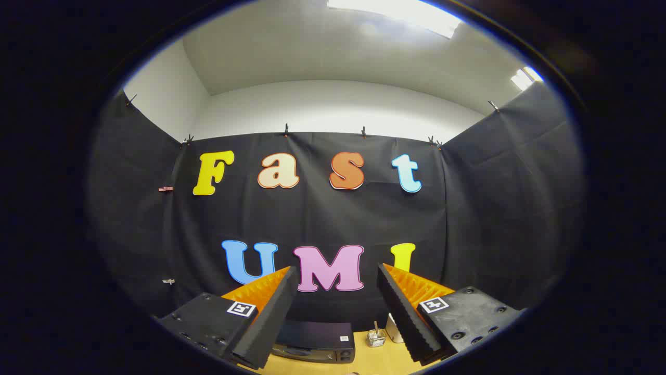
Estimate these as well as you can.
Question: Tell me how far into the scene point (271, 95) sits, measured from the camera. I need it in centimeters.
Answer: Approximately 123.1 cm.

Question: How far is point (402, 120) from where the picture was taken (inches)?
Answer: It's roughly 48.7 in from the lens.

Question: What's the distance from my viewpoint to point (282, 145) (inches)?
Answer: The camera is 33.8 in from point (282, 145).

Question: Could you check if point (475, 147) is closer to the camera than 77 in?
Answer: Yep.

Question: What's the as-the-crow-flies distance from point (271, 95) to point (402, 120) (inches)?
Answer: Estimated: 47.6 in.

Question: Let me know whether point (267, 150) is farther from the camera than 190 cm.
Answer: Nope.

